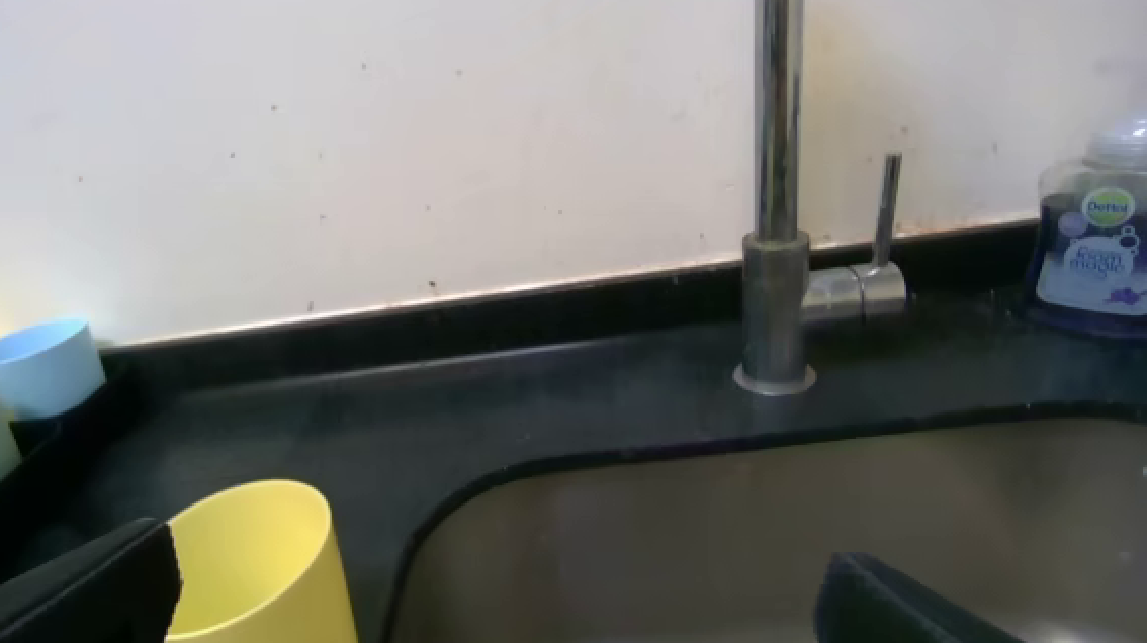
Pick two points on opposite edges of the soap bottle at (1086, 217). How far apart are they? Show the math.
Actual span ≈ 10.5 cm
Edge pixels: (1086, 154), (1086, 330)
Apparent span = 330 - 154 = 176 px
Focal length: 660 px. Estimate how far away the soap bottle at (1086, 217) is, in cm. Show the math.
Distance = focal length · actual span / apparent span = 660 · 10.5 / 176 = 39.4 cm
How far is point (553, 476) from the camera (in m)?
0.370
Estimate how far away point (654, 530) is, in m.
0.381
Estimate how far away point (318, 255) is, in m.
0.491
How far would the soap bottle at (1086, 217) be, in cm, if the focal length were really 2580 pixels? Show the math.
Distance = focal length · actual span / apparent span = 2580 · 10.5 / 176 = 153.9 cm
